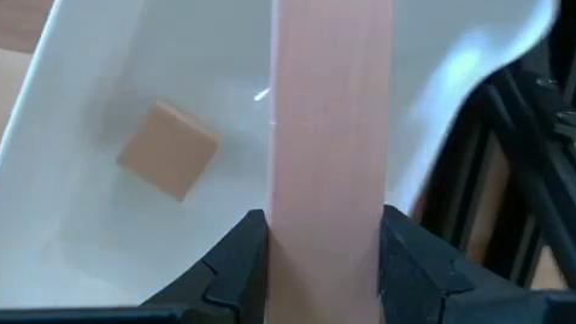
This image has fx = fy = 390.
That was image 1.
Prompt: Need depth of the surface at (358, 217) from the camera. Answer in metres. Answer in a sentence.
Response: The depth is 0.102 m.

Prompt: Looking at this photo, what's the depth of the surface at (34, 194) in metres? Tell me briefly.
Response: 0.170 m.

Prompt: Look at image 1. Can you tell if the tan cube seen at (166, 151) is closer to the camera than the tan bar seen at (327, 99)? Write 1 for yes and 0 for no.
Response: 0

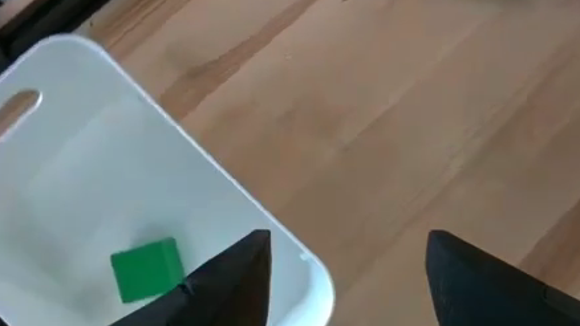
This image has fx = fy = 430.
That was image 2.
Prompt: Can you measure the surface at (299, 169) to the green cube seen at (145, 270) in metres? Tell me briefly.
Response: approx 0.114 m

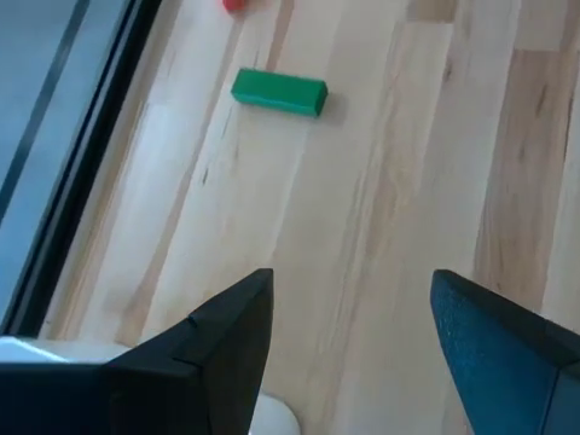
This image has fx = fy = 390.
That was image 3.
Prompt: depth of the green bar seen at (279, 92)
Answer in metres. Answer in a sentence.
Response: It's about 0.307 m away.

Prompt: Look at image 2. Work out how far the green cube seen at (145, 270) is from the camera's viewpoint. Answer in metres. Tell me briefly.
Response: Close to 0.254 m.

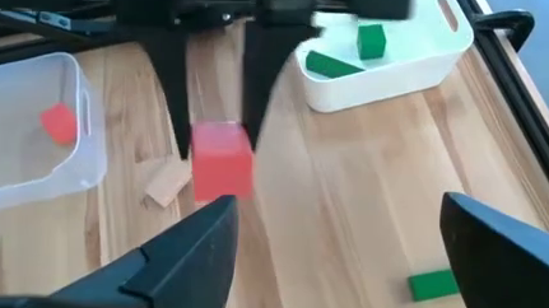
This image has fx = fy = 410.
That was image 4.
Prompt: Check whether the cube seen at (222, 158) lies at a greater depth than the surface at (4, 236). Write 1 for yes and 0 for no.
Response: 0

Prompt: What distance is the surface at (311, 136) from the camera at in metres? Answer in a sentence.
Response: That's 0.489 m.

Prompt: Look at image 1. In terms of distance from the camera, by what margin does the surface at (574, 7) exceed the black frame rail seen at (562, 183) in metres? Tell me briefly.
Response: Just about 0.055 m.

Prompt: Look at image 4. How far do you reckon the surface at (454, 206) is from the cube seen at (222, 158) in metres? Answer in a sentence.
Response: I'd say 0.134 m.

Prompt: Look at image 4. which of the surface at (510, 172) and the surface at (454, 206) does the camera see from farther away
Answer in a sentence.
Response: The surface at (510, 172) lies farther out.

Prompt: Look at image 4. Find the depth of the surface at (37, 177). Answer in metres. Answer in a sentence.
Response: Its depth is about 0.495 m.

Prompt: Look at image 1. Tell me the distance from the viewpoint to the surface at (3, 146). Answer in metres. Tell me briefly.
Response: Looks like 0.160 m.

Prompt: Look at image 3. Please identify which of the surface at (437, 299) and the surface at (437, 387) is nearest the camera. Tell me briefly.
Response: Going with the surface at (437, 299).

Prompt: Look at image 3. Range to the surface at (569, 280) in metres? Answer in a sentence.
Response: It's about 0.223 m away.

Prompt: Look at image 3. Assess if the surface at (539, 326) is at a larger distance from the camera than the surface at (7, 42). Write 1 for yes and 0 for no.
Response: 0

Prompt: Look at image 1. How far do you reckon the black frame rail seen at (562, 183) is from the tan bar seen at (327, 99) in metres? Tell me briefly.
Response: Roughly 0.121 m.

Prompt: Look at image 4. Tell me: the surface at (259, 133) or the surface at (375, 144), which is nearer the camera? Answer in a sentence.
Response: The surface at (259, 133) is in front.

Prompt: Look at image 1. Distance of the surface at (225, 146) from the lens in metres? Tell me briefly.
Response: Close to 0.193 m.

